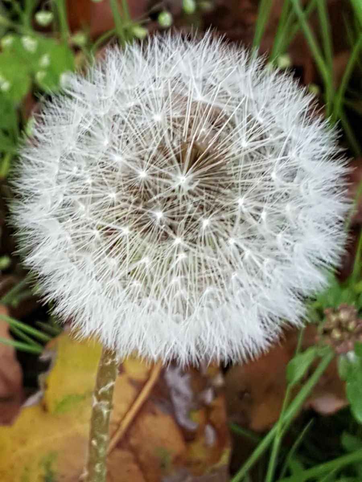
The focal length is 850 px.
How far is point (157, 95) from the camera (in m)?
0.124
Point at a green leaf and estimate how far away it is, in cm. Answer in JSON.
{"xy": [299, 365], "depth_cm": 13.4}
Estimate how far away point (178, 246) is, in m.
0.121
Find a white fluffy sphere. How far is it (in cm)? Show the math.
Position in the image: (182, 200)
Edges: (20, 161), (341, 241)
Size in the image = sqrt((341 - 20)**2 + (241 - 161)**2) = 331 px
Physical size ~ 4.9 cm
Depth = focal length * physical size / size in the image = 850 * 4.9 / 331 = 12.6 cm
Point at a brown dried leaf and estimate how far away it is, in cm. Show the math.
Position in the image: (270, 386)
Edges: (226, 398), (337, 373)
Size in the image = sqrt((337 - 226)**2 + (398 - 373)**2) = 114 px
Physical size ~ 2.1 cm
Depth = focal length * physical size / size in the image = 850 * 2.1 / 114 = 15.7 cm
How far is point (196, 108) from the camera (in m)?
0.125
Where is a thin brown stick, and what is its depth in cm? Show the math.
Position in the image: (135, 405)
Edges: (107, 454), (161, 363)
Size in the image = sqrt((161 - 107)**2 + (454 - 363)**2) = 106 px
Physical size ~ 1.9 cm
Depth = focal length * physical size / size in the image = 850 * 1.9 / 106 = 15.2 cm
